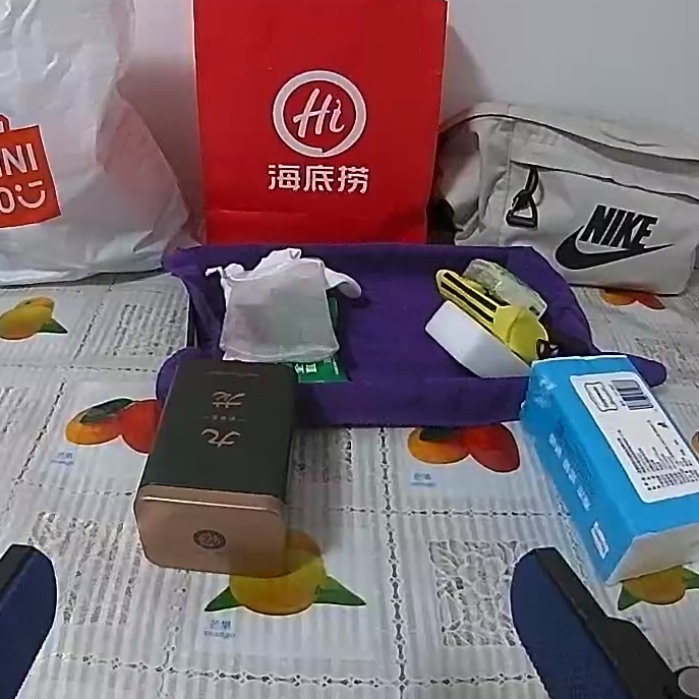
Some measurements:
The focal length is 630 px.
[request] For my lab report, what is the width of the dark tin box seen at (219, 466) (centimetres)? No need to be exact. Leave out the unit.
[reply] 8
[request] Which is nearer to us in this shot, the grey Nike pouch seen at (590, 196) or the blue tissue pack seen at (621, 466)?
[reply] blue tissue pack
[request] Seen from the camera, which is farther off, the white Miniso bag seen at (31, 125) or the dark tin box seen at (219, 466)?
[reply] white Miniso bag
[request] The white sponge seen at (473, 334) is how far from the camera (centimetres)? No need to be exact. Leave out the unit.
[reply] 42
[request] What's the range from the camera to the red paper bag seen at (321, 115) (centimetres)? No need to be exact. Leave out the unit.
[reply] 54
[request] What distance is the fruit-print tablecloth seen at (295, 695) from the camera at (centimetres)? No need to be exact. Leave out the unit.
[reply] 29
